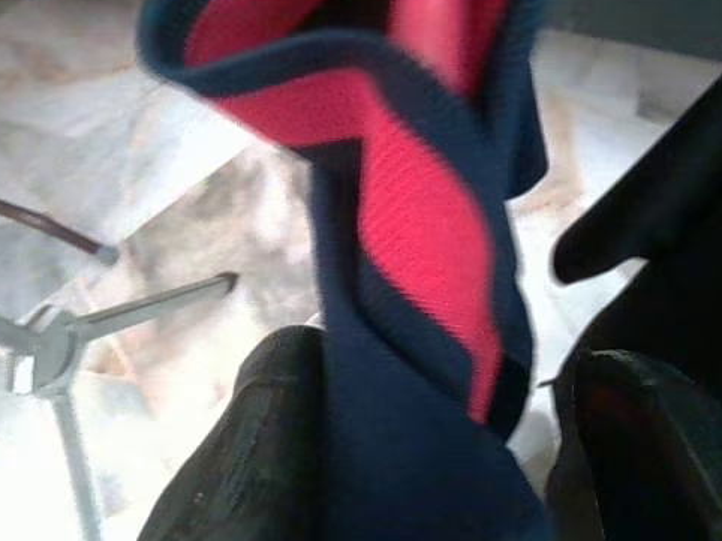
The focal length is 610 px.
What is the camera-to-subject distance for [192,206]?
91.3cm

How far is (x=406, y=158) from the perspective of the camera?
0.202 ft

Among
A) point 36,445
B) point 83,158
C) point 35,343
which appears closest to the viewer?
point 35,343

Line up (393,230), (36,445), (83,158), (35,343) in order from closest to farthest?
1. (393,230)
2. (35,343)
3. (36,445)
4. (83,158)

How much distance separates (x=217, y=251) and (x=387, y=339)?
2.739ft

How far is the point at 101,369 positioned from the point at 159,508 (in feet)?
2.698

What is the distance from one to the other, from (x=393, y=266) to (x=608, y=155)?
91.1cm

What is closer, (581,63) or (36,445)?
(36,445)

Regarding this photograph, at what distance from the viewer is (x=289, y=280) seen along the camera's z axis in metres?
0.847

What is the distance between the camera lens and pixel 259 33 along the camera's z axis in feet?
0.235

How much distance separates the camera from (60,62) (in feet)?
3.452

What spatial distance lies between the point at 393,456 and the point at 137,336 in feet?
2.699

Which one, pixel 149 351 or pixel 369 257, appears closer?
pixel 369 257

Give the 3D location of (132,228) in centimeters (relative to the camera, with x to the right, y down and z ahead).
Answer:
(-32.7, -5.9, 90.2)

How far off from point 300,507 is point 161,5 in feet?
0.181

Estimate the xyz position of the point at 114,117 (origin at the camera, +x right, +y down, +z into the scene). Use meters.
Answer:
(-0.385, -0.239, 0.995)

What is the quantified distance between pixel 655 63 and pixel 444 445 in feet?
3.504

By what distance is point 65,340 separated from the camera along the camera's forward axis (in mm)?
539

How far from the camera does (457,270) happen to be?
64mm

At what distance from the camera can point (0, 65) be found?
1056mm

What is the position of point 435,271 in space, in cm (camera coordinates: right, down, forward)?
(0.8, 0.0, 6.4)

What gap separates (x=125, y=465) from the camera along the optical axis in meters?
0.755

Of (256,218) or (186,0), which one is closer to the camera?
(186,0)
